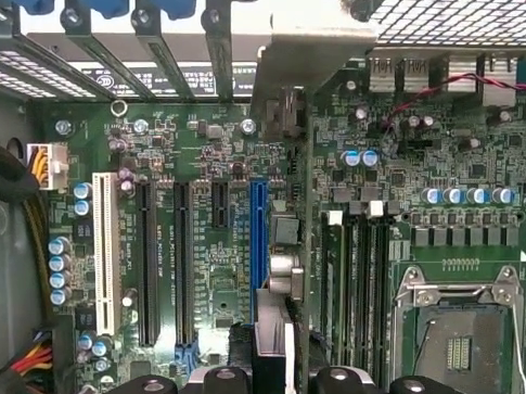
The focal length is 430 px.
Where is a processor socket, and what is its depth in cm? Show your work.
Location: (459, 348)
Endpoints: (392, 339), (521, 339)
Apparent size = 521 − 392 = 129 px
Physical size ≈ 7.3 cm
Distance from the camera = focal length × physical size / apparent size = 430 × 7.3 / 129 = 24.3 cm
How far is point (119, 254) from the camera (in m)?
0.23
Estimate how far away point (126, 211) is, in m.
0.23
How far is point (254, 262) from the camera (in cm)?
23.2
